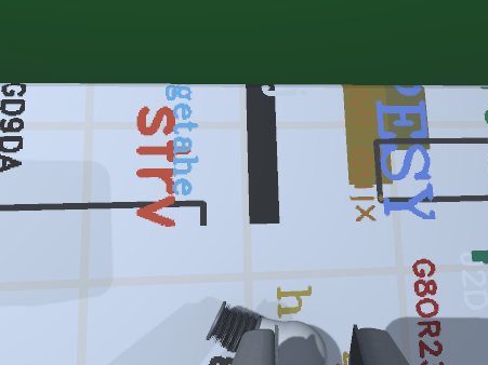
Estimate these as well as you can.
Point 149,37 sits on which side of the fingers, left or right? left
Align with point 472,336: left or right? right
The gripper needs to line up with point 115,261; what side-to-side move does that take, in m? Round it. left by 0.06
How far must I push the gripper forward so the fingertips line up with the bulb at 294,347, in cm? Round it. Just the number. 1
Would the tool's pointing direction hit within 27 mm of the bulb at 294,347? Yes.
